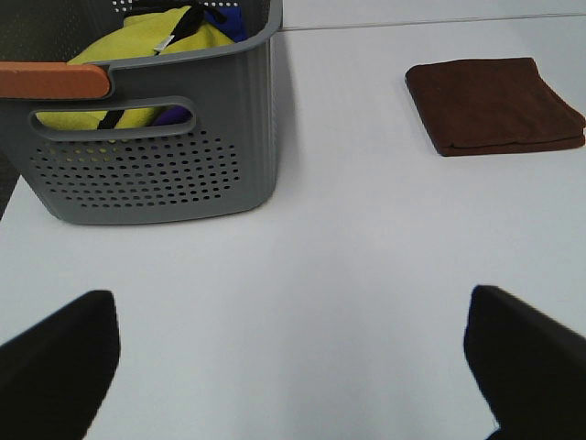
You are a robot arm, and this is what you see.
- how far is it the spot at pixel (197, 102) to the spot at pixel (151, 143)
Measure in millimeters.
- Somewhere around 55 millimeters.
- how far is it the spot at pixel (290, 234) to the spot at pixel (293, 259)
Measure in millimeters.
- Somewhere around 28 millimeters.
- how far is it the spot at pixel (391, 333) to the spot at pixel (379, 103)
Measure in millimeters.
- Somewhere around 287 millimeters.
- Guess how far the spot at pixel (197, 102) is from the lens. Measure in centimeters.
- Looks like 31.7 centimeters.
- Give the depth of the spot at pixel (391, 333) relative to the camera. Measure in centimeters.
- Roughly 36.0 centimeters from the viewpoint.
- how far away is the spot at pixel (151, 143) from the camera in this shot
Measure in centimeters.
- Roughly 34.4 centimeters from the viewpoint.
